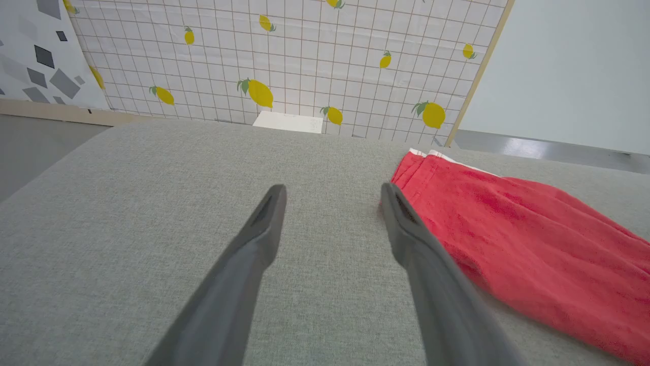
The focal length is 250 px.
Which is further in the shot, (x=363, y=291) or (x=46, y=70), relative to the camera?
(x=46, y=70)

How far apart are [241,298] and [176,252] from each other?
0.160m

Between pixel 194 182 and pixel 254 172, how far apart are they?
0.062 m

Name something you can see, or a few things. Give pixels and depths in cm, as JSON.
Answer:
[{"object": "garment", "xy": [518, 239], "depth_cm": 20.8}, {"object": "lemon-print grid sheet", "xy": [285, 56], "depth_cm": 75.3}]

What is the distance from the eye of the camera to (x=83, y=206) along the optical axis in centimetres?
22.6

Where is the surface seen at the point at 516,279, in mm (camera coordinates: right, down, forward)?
(140, 77, 173)

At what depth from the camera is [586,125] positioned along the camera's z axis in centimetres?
101.0

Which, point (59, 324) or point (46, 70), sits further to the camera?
point (46, 70)

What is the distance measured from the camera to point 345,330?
0.521 ft

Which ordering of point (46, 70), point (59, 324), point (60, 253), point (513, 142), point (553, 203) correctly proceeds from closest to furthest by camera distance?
1. point (59, 324)
2. point (60, 253)
3. point (553, 203)
4. point (46, 70)
5. point (513, 142)

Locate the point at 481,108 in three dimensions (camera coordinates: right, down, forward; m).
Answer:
(0.648, -0.267, 1.000)

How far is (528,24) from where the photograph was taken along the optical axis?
0.808 meters

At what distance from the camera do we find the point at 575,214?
23.0cm

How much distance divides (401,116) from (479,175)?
610mm

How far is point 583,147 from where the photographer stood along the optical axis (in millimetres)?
1077

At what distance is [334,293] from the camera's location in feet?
0.579

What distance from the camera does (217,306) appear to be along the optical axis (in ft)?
0.193

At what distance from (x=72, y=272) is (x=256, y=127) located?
263mm
